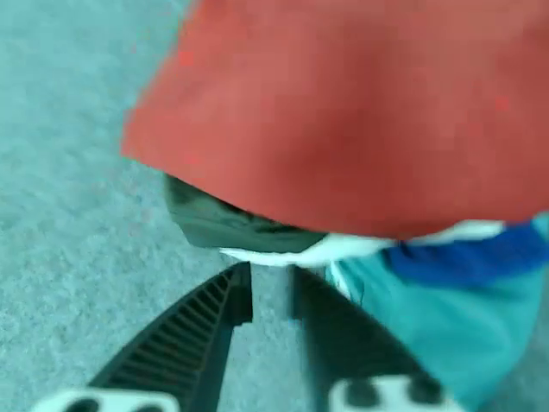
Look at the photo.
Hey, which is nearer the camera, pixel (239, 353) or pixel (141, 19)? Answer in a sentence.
Pixel (239, 353) is in front.
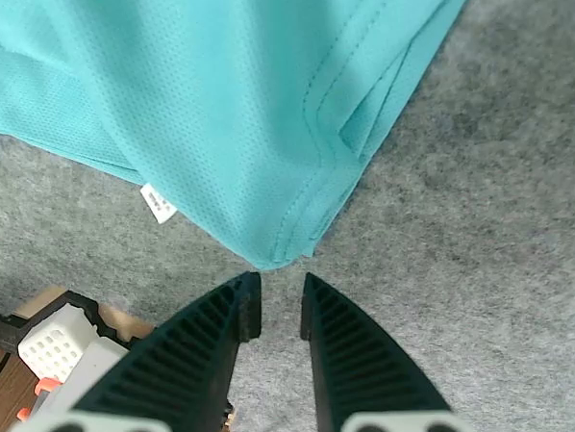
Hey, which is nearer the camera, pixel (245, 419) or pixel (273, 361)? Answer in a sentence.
Pixel (273, 361) is in front.
